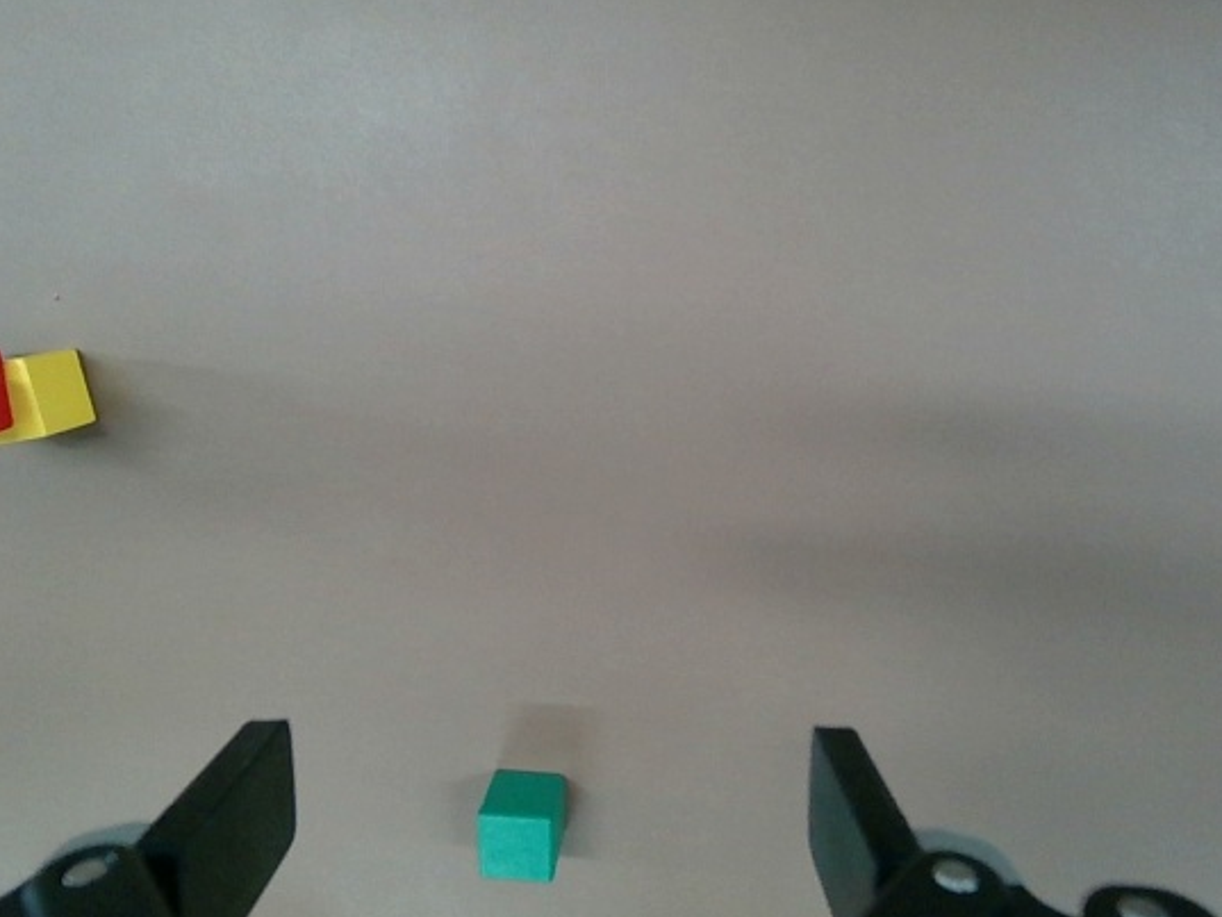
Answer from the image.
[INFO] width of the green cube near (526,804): 0.055 meters
